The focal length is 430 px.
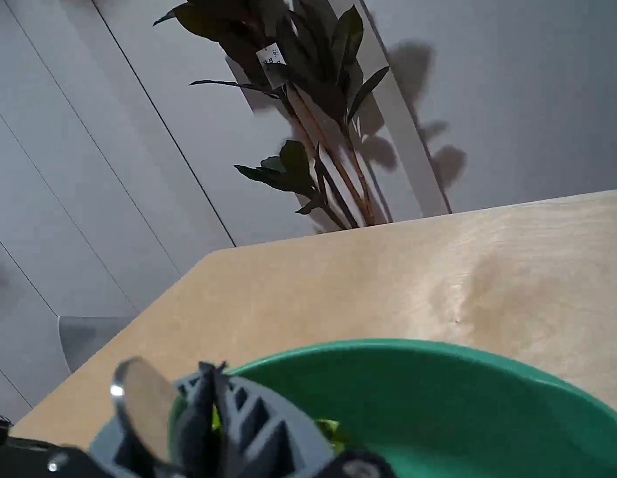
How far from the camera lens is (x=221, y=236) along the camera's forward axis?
8.255 ft

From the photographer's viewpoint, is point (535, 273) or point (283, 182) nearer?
point (535, 273)

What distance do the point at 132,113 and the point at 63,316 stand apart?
46.63 inches

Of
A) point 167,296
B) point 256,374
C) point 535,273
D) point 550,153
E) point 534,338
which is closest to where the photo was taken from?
point 256,374

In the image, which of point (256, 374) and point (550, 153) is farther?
point (550, 153)

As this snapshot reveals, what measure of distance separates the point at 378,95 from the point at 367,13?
0.293 metres

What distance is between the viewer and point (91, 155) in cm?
235.2

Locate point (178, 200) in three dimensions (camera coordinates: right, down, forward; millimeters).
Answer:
(-701, -220, 2314)

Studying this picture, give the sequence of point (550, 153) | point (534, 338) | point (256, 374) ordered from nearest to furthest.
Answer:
point (256, 374), point (534, 338), point (550, 153)

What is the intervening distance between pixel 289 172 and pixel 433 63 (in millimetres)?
593

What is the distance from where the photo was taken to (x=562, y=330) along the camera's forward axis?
0.846ft

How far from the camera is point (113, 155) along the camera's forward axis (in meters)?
2.377

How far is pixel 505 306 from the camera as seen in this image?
29.8cm

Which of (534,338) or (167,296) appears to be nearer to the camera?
(534,338)

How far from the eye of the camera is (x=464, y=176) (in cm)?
163.1

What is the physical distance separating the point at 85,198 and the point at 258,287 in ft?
7.183

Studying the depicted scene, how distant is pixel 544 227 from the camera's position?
355 mm

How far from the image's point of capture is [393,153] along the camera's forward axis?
1.507 meters

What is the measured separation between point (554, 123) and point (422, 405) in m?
1.456

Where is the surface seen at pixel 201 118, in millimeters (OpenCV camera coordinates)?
(-517, -620, 2123)

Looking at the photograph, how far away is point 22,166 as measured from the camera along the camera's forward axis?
204.3 centimetres

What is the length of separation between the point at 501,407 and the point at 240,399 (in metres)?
0.100

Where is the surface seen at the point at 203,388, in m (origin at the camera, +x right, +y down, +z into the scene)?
(-0.024, 0.035, 0.097)
